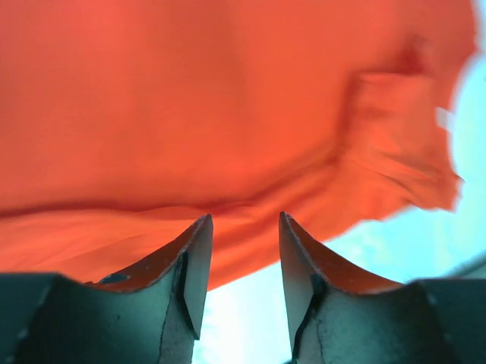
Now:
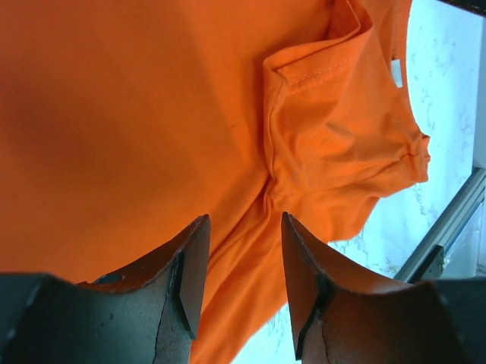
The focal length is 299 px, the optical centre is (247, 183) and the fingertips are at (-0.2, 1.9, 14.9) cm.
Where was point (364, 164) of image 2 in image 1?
[406, 169]
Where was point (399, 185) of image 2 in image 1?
[428, 201]
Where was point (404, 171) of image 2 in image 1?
[434, 191]
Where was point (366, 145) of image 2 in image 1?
[409, 158]
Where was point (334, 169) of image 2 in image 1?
[384, 160]
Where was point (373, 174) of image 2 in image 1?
[410, 180]
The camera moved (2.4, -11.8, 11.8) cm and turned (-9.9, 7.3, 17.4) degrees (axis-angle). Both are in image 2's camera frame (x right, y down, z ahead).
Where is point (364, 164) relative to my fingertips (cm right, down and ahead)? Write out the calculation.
In image 1: (406, 169)
Lens distortion: small
Corrected for the turn = (406, 169) rotated by (9.9, -7.3, -17.4) degrees = (346, 78)
Shift in y = 78 - 164 = -86 px
Pixels from centre = 78 - 183 = -105 px
Depth = (focal length × move down - pixels from centre × move ahead) / shift = (299 × (-11.8) - (-105) × 11.8) / (-86) = (-3528.2 - (-1239)) / (-86) = -2289.2 / (-86) = 26.6 cm
Right of the camera = (x - centre x) × depth / focal length = (364 - 247) × 26.6 / 299 = 10.4 cm
Down from the camera = (y - centre y) × depth / focal length = (164 - 183) × 26.6 / 299 = -1.7 cm
Offset = (right, down, depth) - fingertips = (10.4, -1.7, 26.6) - (-0.2, 1.9, 14.9) = (10.6, -3.6, 11.7) cm
Between the fingers? no
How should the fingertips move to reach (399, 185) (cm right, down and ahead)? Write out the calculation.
In image 1: (428, 201)
Lens distortion: small
Corrected for the turn = (428, 201) rotated by (9.9, -7.3, -17.4) degrees = (372, 103)
Shift in y = 103 - 185 = -82 px
Pixels from centre = 103 - 183 = -80 px
Depth = (focal length × move down - pixels from centre × move ahead) / shift = (299 × (-11.8) - (-80) × 11.8) / (-82) = (-3528.2 - (-944)) / (-82) = -2584.2 / (-82) = 31.5 cm
Right of the camera ≈ 16.1 cm
Down from the camera ≈ 0.3 cm
Offset = (right, down, depth) - fingertips = (16.1, 0.3, 31.5) - (-0.2, 1.9, 14.9) = (16.3, -1.6, 16.6) cm
Between the fingers? no
